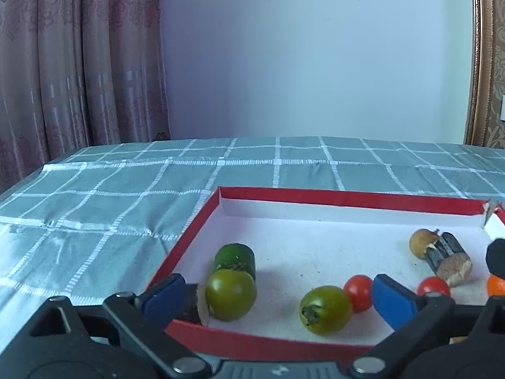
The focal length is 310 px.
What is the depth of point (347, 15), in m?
0.925
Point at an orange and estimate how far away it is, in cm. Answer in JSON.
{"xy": [497, 286], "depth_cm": 19.1}
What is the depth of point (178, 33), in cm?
110.0
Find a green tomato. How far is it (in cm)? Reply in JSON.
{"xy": [326, 309], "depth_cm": 17.6}
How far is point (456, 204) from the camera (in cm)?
30.2
